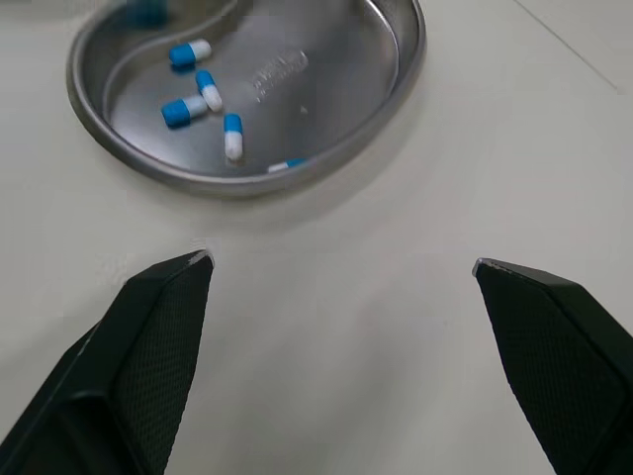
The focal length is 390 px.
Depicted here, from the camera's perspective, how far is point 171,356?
7.2 cm

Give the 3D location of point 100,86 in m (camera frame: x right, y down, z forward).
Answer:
(-0.092, -0.066, 0.161)

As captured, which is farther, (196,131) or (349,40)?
(349,40)

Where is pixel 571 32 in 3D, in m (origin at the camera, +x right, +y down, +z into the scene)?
(0.168, -0.139, 0.250)

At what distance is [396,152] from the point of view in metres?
0.187

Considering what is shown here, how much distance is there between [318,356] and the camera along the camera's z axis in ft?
0.468

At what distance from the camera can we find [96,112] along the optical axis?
5.57 inches

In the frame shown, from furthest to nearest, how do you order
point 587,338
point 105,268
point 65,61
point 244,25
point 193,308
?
point 244,25 → point 65,61 → point 105,268 → point 193,308 → point 587,338

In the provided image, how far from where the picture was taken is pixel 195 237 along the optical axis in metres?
0.154

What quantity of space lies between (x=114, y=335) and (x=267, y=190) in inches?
3.74

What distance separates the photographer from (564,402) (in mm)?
67

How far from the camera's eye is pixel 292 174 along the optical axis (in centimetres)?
14.9

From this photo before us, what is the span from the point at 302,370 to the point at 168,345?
7.7 centimetres

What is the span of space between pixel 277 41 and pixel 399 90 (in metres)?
0.072

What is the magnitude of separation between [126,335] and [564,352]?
7.4 cm

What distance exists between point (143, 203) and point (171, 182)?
0.024 m

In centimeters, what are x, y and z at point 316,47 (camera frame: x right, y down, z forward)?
(-0.1, -10.3, 20.1)

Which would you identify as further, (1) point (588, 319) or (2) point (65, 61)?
(2) point (65, 61)

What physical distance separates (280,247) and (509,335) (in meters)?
0.095

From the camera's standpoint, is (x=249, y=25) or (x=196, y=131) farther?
(x=249, y=25)

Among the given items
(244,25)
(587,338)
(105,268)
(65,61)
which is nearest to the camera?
(587,338)

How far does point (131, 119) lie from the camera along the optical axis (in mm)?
167

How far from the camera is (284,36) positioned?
0.200 metres
